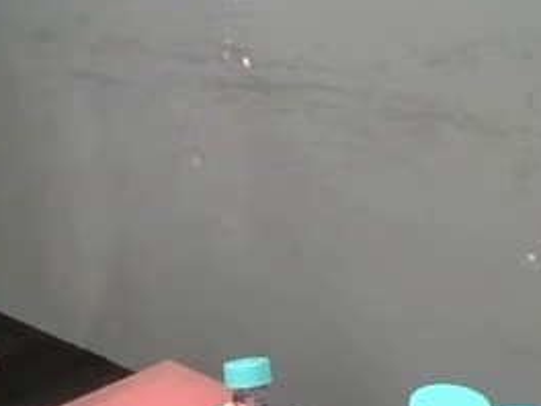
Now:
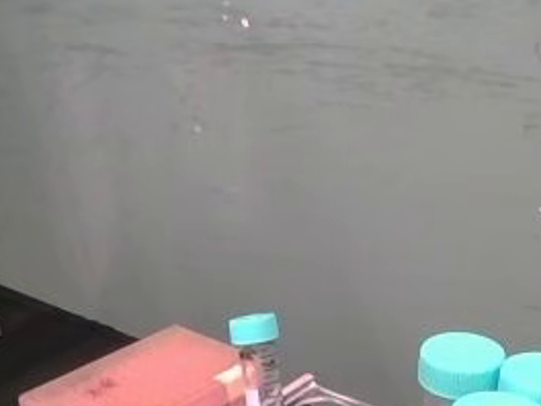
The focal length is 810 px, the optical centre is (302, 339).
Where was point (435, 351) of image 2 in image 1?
[423, 403]
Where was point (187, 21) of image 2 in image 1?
[189, 57]
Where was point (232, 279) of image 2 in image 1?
[224, 310]
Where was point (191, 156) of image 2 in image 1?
[188, 188]
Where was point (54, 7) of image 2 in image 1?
[58, 36]
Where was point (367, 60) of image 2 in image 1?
[364, 103]
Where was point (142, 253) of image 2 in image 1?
[135, 280]
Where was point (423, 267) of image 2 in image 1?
[412, 306]
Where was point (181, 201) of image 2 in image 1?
[176, 231]
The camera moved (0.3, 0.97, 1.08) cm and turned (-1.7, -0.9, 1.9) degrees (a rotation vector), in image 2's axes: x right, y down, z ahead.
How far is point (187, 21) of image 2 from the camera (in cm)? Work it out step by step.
In image 1: (189, 57)
Lens distortion: small
Corrected for the turn = (189, 57) rotated by (1.7, 0.9, -1.9) degrees = (191, 34)
Parallax in y = 34 - 21 = 13 px
Pixels from centre = 34 - 339 = -305 px
Depth = (focal length × move down - pixels from centre × move ahead) / parallax = (810 × 0.97 - (-305) × 1.08) / 13 = (785.7 - (-329.4)) / 13 = 1115.1 / 13 = 85.8 cm
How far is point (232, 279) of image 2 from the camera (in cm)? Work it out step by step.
In image 1: (224, 310)
Lens distortion: small
Corrected for the turn = (224, 310) rotated by (1.7, 0.9, -1.9) degrees = (235, 288)
Parallax in y = 288 - 279 = 9 px, too small to triangulate
Depth by eye ≈ 96.5 cm
